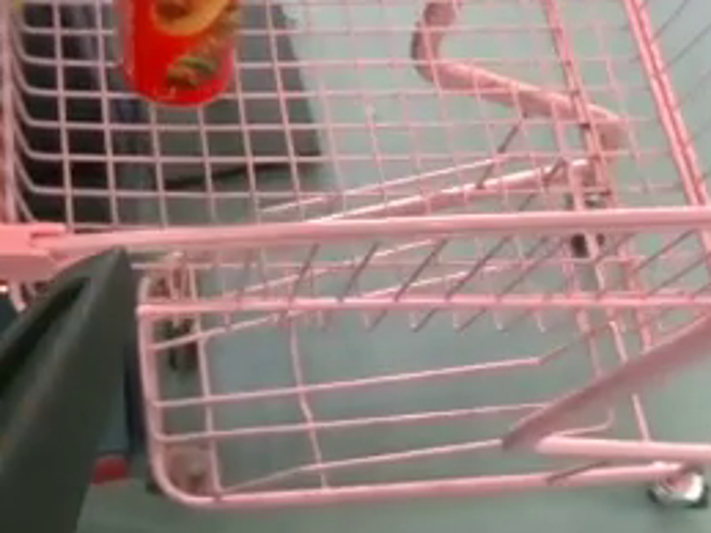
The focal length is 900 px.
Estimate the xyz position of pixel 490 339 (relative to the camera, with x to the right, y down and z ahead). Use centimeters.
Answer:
(16.9, 9.4, 112.5)

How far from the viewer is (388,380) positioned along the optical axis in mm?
1081

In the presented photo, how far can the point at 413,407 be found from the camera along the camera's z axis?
3.545ft

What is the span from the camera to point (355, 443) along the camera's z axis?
105.2 centimetres

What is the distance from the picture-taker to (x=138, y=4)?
17.80 inches

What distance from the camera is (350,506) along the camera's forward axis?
1.041m

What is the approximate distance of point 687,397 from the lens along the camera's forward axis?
112.7cm

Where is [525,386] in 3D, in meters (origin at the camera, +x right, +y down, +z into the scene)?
(0.211, 0.150, 1.102)

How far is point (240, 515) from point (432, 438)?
240 millimetres

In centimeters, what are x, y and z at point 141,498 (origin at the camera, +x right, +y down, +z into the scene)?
(-24.2, 26.5, 102.5)

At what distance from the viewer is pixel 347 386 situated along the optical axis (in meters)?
1.070

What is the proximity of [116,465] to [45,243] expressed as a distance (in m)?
0.637

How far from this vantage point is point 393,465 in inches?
40.92

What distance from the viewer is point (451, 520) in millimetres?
1046
